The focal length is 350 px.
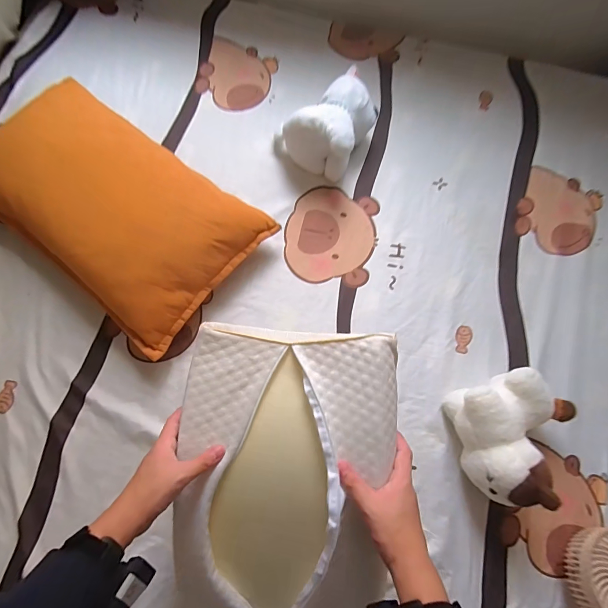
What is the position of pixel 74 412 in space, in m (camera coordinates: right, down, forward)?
(-0.405, 0.191, 0.619)

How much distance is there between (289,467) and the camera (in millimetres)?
458

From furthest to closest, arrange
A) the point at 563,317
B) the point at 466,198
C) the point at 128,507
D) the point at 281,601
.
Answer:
the point at 466,198, the point at 563,317, the point at 281,601, the point at 128,507

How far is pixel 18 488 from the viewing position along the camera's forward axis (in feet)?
1.875

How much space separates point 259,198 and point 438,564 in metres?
0.746

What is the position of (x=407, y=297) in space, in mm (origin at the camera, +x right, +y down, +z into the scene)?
(210, -12, 714)

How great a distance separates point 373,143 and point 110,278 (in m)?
0.618

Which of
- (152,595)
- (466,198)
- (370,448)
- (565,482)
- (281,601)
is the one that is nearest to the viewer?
(370,448)

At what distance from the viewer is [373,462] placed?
0.426 meters

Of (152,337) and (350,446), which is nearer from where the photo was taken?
(350,446)

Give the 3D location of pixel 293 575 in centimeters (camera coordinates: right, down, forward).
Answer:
(-1.5, 37.5, 48.5)

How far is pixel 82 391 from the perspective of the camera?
0.629 metres

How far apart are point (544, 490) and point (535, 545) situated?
0.542 feet

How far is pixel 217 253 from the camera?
0.649 meters

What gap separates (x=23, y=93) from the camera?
780mm

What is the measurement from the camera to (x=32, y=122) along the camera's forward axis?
68.7 centimetres

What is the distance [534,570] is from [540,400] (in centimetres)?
28.3

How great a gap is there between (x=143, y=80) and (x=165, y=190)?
383 millimetres

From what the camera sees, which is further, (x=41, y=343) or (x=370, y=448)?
(x=41, y=343)

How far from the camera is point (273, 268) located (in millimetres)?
719

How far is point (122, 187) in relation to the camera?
2.084 ft

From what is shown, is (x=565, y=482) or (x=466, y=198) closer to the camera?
(x=565, y=482)

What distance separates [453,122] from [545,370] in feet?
1.887
